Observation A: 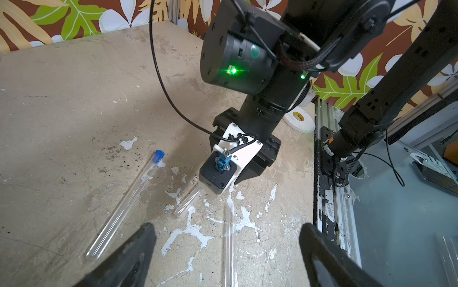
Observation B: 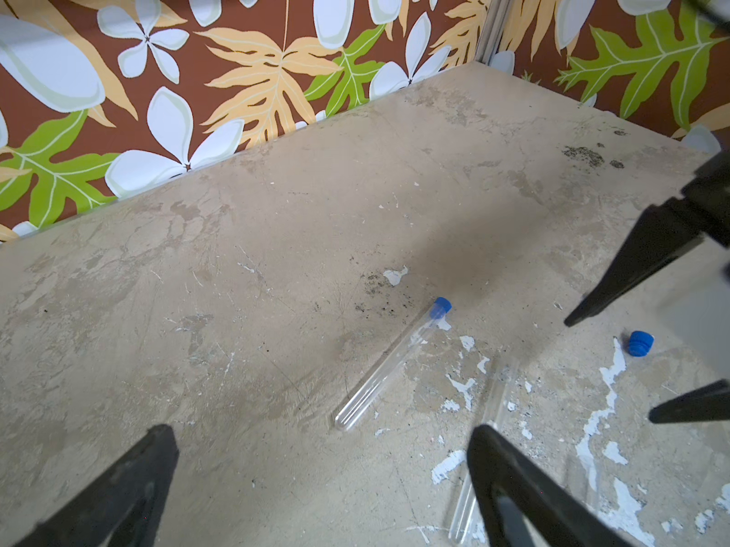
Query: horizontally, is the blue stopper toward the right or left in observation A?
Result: left
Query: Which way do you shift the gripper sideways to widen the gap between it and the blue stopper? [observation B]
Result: left
